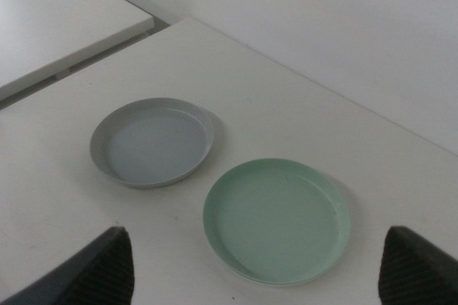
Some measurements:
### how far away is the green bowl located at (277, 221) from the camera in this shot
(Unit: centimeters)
53.6 cm

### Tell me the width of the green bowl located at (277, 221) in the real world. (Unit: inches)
7.3 in

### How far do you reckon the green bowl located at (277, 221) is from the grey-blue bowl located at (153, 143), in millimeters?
230 mm

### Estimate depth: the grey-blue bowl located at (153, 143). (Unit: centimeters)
63.2 cm

